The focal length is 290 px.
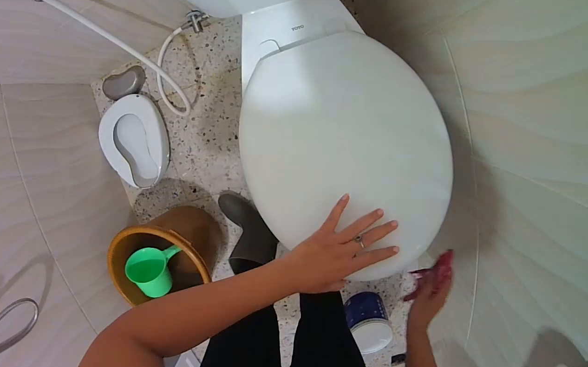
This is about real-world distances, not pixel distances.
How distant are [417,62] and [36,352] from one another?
1.201 metres

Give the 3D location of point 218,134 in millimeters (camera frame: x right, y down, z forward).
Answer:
(-255, -169, 945)

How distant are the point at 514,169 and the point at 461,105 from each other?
0.543 feet

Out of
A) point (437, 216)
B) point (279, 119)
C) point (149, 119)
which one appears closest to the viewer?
point (437, 216)

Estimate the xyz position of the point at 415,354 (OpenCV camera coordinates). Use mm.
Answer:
(227, 298, 406)

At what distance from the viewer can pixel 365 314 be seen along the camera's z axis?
96.6 cm

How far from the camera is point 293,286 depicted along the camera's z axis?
1.169ft

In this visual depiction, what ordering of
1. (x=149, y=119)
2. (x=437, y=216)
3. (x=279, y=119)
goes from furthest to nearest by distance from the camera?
(x=149, y=119)
(x=279, y=119)
(x=437, y=216)

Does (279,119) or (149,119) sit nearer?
(279,119)

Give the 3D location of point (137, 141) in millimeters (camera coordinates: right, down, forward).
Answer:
(-557, -151, 906)

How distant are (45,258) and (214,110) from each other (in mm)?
723

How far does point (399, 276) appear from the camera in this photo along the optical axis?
109.4 centimetres

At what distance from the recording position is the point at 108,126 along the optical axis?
0.894 metres

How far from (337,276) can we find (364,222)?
82mm

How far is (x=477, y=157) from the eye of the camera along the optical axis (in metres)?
0.453

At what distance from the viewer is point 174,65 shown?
2.857ft

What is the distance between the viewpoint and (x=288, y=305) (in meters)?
1.103

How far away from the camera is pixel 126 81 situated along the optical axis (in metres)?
0.872

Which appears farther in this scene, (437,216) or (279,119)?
(279,119)

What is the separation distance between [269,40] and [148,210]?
827mm

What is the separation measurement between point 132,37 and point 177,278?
0.818 meters

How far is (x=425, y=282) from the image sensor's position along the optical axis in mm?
503
